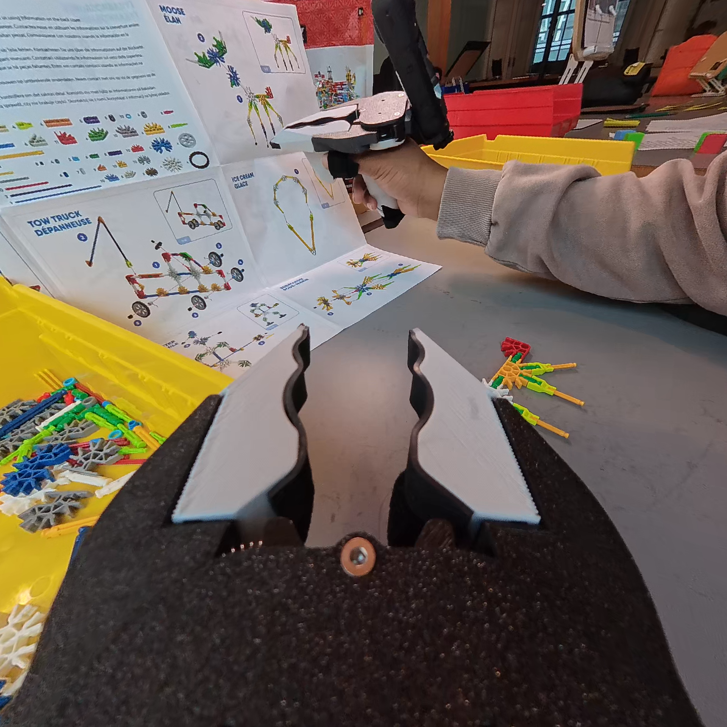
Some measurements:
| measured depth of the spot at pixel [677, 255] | 26 cm |
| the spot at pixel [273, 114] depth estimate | 37 cm |
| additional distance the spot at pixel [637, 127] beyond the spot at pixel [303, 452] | 76 cm |
